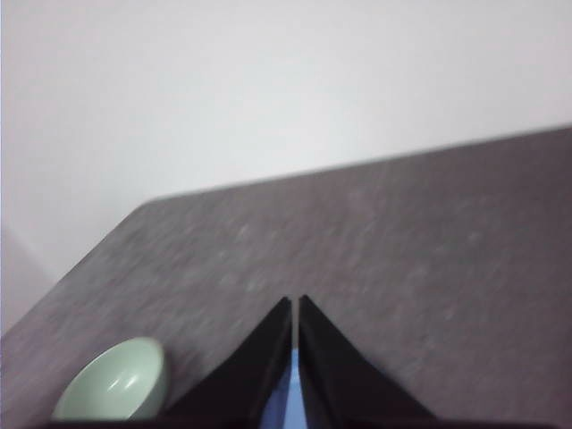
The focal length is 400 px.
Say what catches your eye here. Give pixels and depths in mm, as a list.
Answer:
- bowl (113,383): 539 mm

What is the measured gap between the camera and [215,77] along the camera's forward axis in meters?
0.817

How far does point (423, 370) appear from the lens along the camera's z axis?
40.8 cm

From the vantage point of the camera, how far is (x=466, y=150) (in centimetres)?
72.6

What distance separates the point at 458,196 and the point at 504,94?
0.204m

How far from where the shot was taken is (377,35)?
0.681 metres

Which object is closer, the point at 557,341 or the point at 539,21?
the point at 557,341

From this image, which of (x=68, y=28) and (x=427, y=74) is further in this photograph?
(x=68, y=28)

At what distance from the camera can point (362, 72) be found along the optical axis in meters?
0.724

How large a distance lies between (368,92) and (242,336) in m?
0.483

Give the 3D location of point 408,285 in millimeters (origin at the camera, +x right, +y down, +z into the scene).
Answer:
(146, 91, 509)

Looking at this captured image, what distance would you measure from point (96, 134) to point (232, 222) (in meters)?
0.458

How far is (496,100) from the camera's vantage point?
0.684 meters

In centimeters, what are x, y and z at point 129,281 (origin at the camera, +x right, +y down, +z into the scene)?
(-31.1, 13.1, 76.8)

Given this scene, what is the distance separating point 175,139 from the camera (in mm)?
939

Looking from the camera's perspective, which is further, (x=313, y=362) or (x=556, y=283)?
(x=556, y=283)

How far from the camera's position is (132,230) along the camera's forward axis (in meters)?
0.966

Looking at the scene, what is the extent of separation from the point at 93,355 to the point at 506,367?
0.568 m
